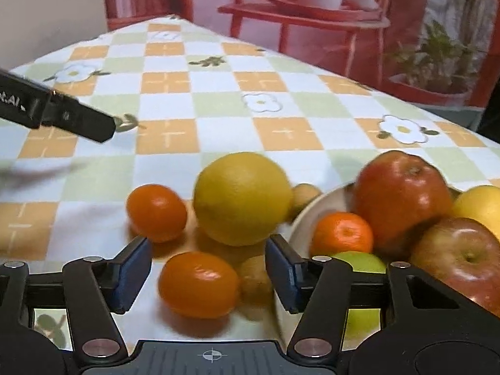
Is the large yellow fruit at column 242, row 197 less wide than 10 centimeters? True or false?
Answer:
True
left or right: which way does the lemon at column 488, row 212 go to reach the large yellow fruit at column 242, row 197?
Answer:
Left
